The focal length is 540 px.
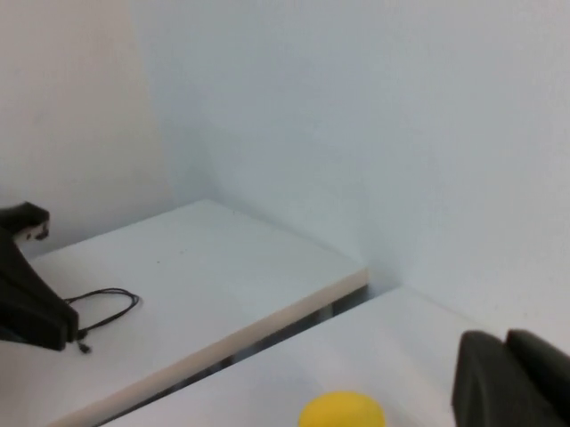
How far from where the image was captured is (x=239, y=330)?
2.684 ft

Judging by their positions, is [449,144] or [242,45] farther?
[242,45]

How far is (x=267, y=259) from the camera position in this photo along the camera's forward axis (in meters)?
1.019

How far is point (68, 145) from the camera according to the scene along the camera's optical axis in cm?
147.5

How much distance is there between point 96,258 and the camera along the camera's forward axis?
114.9 cm

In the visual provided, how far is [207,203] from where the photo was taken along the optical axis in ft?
4.460

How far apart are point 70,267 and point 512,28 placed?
0.927 meters

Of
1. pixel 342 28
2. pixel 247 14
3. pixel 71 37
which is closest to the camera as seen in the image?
pixel 342 28

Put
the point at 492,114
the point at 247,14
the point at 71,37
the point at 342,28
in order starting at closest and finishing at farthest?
the point at 492,114 → the point at 342,28 → the point at 247,14 → the point at 71,37

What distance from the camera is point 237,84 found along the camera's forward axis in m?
1.093

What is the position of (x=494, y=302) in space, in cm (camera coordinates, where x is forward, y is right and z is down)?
(69.6, 27.0, 9.8)

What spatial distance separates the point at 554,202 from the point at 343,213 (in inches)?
15.46

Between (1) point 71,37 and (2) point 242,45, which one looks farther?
(1) point 71,37

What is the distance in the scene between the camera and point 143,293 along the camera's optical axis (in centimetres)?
97.0

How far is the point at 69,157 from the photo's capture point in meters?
1.482

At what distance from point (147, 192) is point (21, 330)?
53.58 inches

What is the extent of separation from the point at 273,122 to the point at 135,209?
0.733 meters

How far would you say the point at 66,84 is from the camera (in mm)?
1433

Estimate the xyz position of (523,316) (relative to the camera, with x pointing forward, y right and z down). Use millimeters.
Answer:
(664, 292, 111)

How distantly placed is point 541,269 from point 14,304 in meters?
0.547

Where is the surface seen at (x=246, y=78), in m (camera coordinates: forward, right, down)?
(1.053, -0.072, -0.285)

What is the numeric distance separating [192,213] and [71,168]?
0.422 metres
